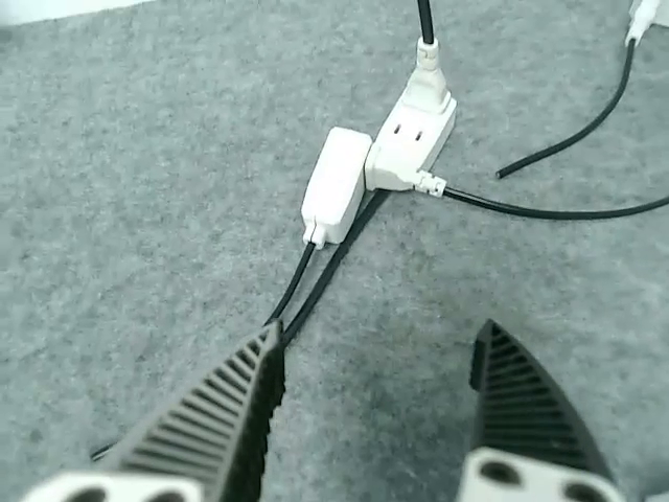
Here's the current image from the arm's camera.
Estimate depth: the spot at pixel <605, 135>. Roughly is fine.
It's about 10 inches away.

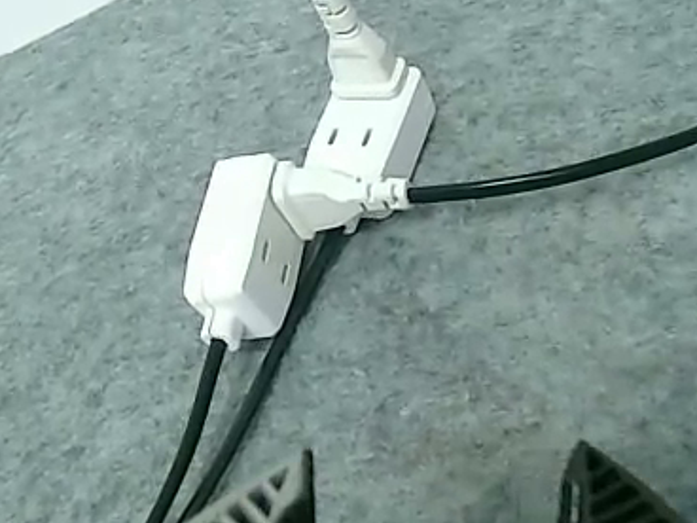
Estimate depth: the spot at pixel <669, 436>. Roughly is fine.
It's about 8 inches away.

